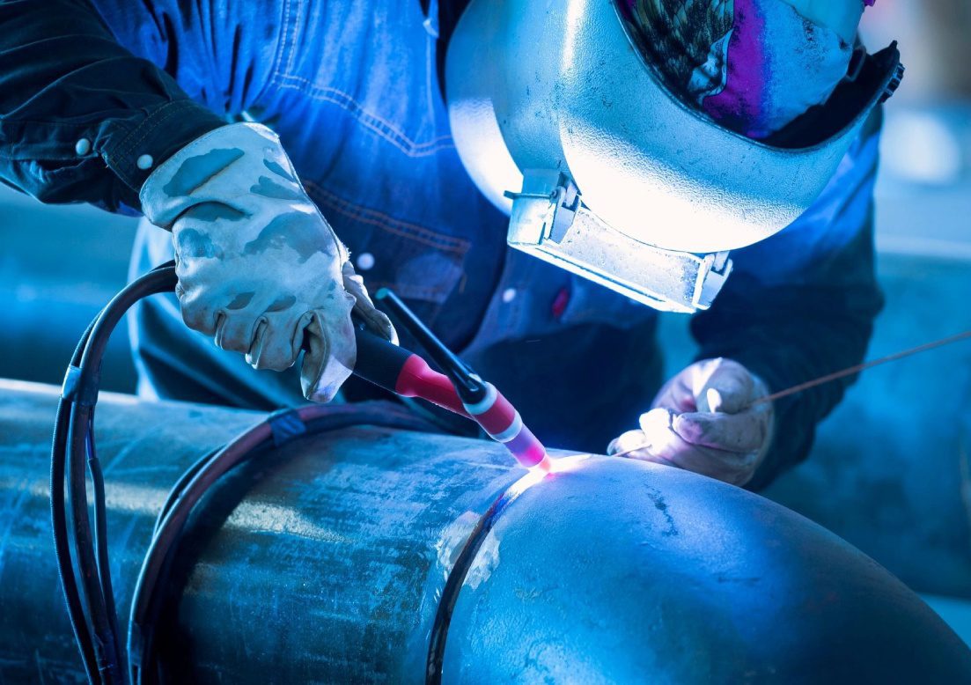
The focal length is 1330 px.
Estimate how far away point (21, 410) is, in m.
1.035
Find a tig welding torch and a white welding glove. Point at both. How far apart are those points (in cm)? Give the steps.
Tig welding torch: at (443, 386), depth: about 86.1 cm
White welding glove: at (260, 257), depth: about 84.7 cm
Difference in the image plane: about 14.3 cm
Depth difference = 86.1 - 84.7 = 1.4 cm
Distance = sqrt(difference in the image plane^2 + depth difference^2) = sqrt(14.3^2 + 1.4^2) = 14.4 cm
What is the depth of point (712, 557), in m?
0.765
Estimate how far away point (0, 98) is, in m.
0.911
